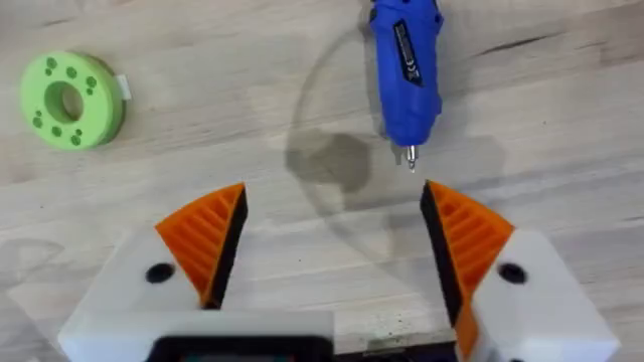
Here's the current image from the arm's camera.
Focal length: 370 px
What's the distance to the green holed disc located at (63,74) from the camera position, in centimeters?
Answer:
32.7
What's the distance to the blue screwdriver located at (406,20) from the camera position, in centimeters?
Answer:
27.4
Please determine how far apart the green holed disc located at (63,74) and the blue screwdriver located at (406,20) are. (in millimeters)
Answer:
299
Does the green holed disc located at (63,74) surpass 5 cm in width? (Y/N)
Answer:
Y.
